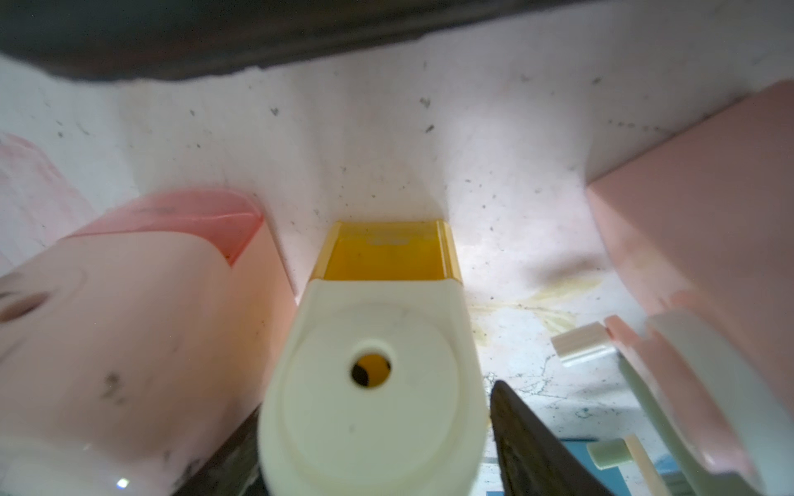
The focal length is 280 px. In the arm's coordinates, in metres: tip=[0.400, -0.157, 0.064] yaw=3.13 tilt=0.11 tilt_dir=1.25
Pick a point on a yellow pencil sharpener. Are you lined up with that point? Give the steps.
Yellow pencil sharpener: at (373, 377)
Spot straight below the gripper: (395, 297)
Gap right in the picture ~ -0.003 m
Gap up in the picture ~ 0.035 m (measured parallel to the ground, though from here the point appears below the landing spot)
Picture right, in the arm's axes = (cos(yaw), sin(yaw)) = (cos(3.13), sin(3.13)) = (-1.000, 0.012)
Picture up, in the arm's axes = (-sin(yaw), cos(yaw)) = (-0.012, -1.000)
Move = gap right * picture right + gap up * picture up = -0.003 * (-1.000, 0.012) + 0.035 * (-0.012, -1.000) = (0.003, -0.035) m
New position = tip + move = (0.400, -0.157) + (0.003, -0.035) = (0.403, -0.192) m
Length of the move = sqrt(0.003**2 + (-0.035)**2) = 0.035 m
Lined up (within 0.02 m)? 0.035 >= 0.02, so no
